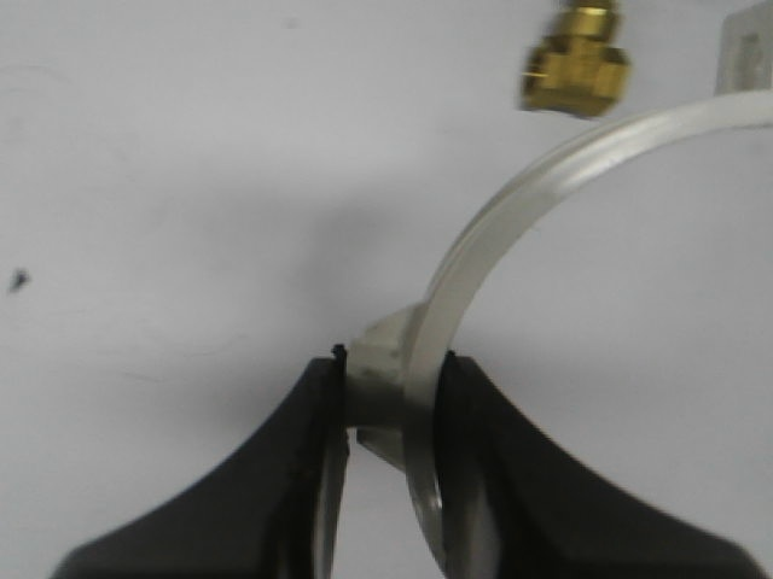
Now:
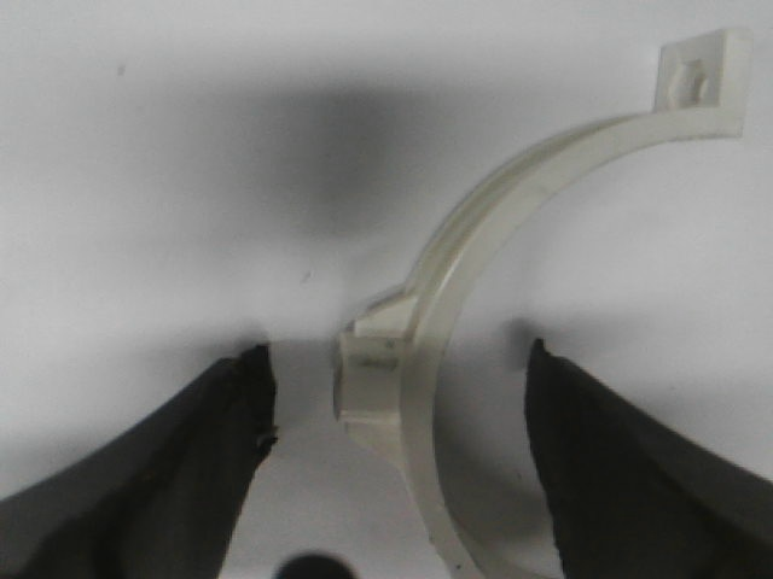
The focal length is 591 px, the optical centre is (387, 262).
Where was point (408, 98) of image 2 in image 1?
out of view
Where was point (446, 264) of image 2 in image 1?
moved
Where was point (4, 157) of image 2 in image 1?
[744, 331]
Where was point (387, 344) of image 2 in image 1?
moved
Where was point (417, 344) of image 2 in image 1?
moved
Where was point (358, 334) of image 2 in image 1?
moved
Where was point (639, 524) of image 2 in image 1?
on the gripper
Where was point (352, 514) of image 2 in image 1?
out of view
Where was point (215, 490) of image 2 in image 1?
on the gripper
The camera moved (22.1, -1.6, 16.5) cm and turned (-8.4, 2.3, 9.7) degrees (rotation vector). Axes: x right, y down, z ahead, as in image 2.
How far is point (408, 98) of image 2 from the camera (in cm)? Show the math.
Match in image 1: out of view, so can't triangulate
Depth ≈ 12.4 cm
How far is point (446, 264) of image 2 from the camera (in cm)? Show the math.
Match in image 1: it moved, so can't triangulate
Depth ≈ 11.0 cm
